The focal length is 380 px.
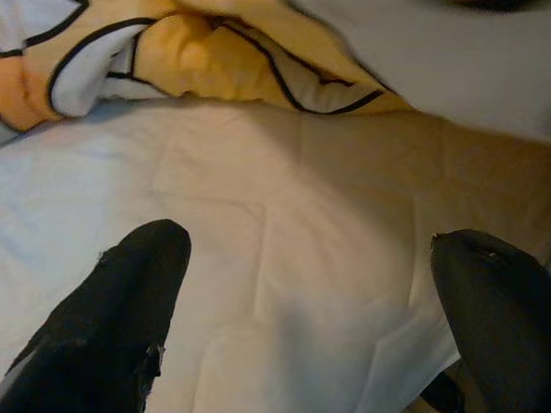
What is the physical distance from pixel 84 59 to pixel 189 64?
7.8 cm

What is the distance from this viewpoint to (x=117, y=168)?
1.014 ft

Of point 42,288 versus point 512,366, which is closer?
point 512,366

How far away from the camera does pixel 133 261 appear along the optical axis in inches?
2.97

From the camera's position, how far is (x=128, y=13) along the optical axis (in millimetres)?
288

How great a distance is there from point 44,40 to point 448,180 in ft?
1.07

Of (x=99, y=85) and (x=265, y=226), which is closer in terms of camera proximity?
(x=265, y=226)

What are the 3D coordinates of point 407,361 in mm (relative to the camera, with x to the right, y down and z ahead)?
(96, 113, 275)

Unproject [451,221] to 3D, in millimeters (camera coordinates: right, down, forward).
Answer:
(134, 11, 291)

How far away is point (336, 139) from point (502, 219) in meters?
0.15

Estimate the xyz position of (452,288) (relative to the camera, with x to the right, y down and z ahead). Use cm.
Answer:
(4.2, 2.0, 9.1)

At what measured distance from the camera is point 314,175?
0.29 meters

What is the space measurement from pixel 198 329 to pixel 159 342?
17.0 centimetres

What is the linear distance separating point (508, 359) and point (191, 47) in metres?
0.29

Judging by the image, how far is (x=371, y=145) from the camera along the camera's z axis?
309 mm

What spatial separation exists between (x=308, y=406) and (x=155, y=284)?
19.7cm

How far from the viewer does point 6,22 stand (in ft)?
0.99

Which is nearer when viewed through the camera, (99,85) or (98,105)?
(99,85)

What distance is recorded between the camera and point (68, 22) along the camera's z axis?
28.4 cm

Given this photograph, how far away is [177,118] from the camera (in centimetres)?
33.0

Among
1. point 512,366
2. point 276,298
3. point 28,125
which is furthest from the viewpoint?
point 28,125

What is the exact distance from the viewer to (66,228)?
0.927ft

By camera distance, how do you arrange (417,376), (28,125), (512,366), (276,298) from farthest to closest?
(28,125)
(417,376)
(276,298)
(512,366)
